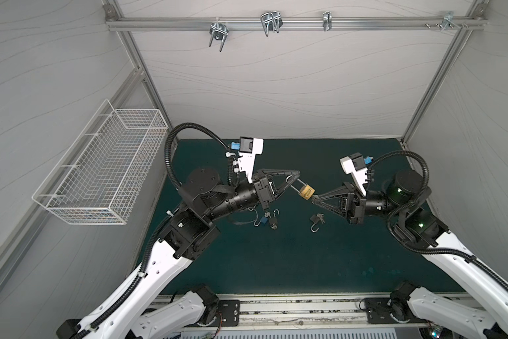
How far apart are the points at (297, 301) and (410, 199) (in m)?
0.520
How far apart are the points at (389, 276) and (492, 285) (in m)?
0.439
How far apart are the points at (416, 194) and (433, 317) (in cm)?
35.1
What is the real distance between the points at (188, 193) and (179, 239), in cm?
10.1
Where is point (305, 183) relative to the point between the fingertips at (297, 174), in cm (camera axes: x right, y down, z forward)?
1.8, 2.1, 1.1
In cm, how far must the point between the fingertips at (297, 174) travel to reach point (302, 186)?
3.2
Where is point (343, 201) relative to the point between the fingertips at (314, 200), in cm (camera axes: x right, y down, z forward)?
6.5, 0.0, -1.4
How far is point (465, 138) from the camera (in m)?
0.881
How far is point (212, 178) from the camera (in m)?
0.423
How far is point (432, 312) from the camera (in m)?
0.584
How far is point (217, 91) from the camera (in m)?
1.067
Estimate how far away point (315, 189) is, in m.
0.550
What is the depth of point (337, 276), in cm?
82.9
